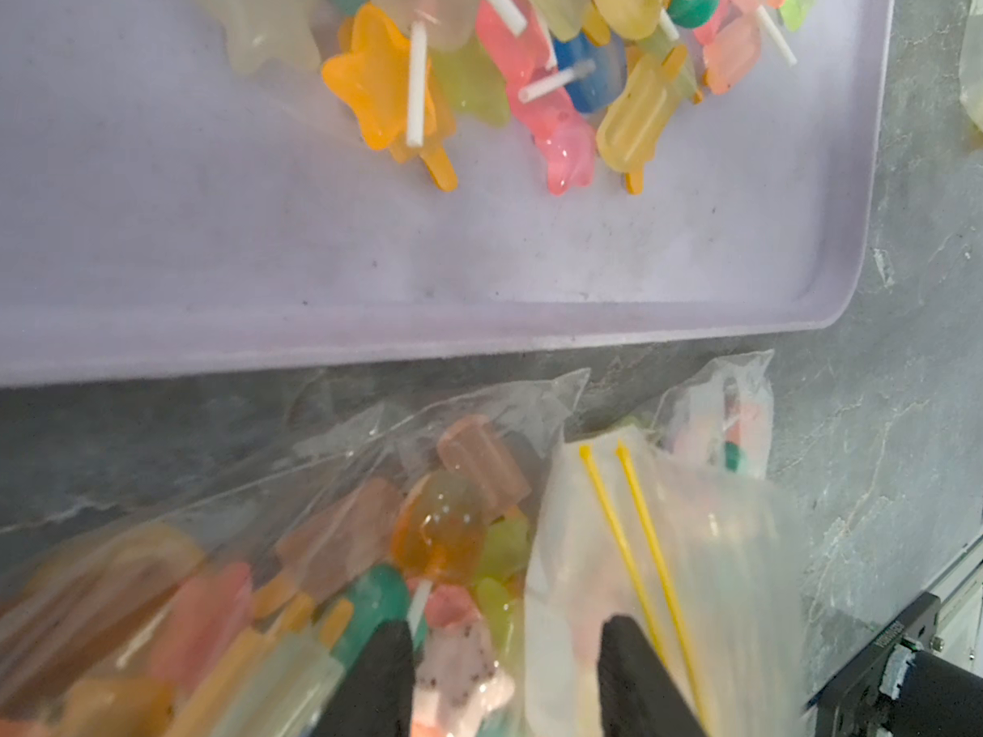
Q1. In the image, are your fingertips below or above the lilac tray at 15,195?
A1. Below

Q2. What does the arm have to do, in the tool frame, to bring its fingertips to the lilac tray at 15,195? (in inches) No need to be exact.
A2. Left: 3 in / up: 3 in / forward: 1 in

